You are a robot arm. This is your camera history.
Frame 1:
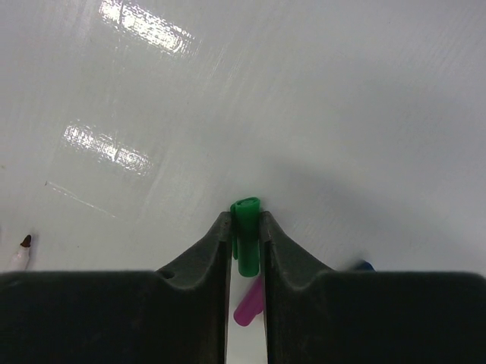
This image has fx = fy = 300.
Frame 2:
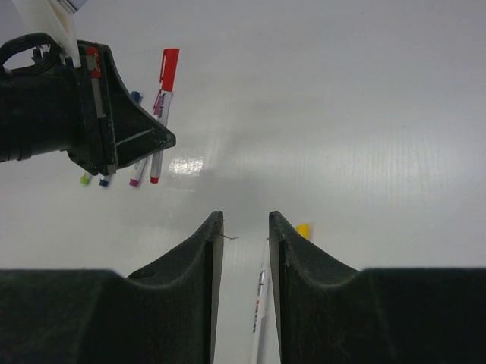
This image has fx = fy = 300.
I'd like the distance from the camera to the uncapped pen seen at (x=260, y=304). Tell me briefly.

29.8 centimetres, roughly.

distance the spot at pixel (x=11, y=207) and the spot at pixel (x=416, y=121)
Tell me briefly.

Close to 54.8 centimetres.

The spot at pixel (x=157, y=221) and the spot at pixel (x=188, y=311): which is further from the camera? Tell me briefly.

The spot at pixel (x=157, y=221) is further away.

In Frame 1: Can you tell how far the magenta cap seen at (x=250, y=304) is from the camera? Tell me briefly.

I'd say 16.0 centimetres.

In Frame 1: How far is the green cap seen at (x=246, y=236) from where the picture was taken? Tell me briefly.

Roughly 14.5 centimetres from the viewpoint.

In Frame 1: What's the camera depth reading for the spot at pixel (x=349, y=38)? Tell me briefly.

12.0 centimetres, roughly.

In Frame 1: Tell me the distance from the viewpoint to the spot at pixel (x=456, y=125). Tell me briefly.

Close to 13.1 centimetres.

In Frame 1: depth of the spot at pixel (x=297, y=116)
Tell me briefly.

I'd estimate 13.2 centimetres.

